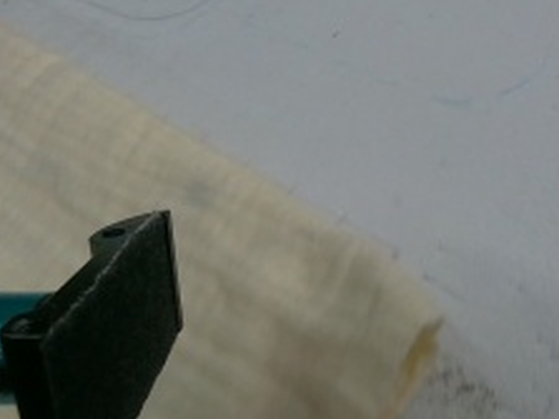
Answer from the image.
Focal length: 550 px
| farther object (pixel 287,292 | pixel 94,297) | pixel 287,292 |
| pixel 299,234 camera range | 6.0 in |
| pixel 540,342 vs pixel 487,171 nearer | pixel 540,342 |
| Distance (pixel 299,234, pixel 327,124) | 2.0 in |
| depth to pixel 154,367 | 3.6 in |
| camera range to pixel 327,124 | 7.4 in |
